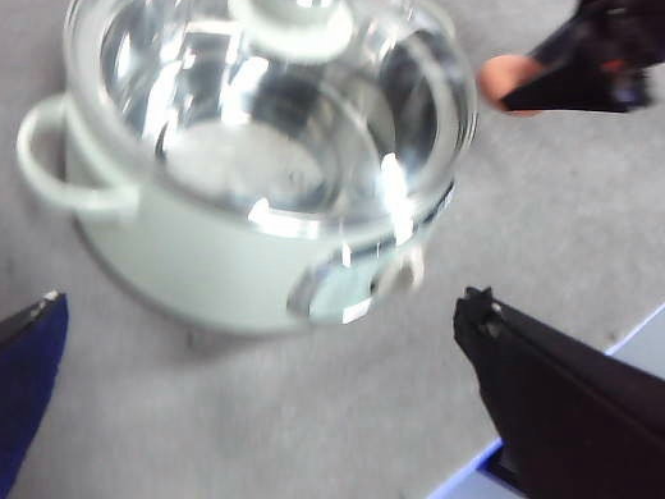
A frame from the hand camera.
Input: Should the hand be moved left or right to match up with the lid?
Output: right
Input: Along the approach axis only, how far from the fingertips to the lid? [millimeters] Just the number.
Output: 325
